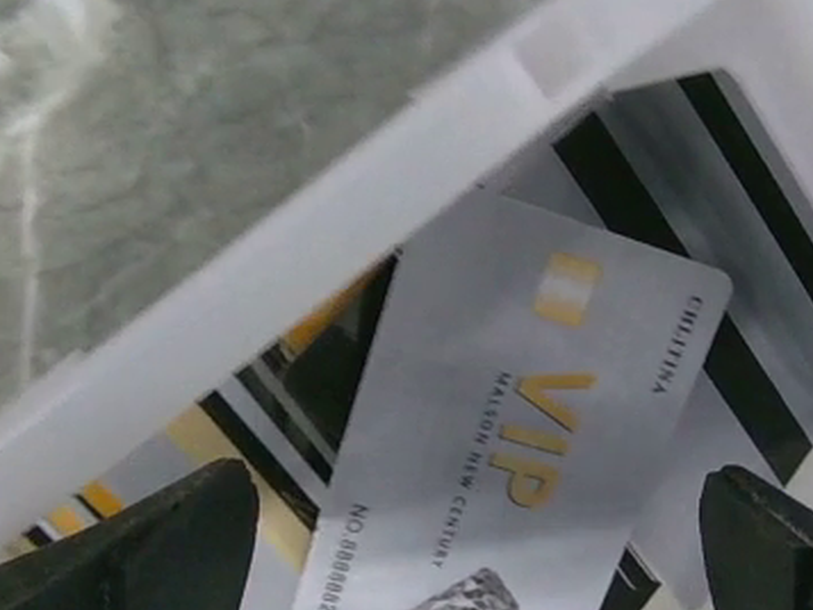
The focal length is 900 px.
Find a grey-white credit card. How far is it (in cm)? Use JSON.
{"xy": [543, 340], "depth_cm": 15.4}
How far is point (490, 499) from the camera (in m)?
0.161
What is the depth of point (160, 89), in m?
0.158
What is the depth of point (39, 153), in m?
0.157
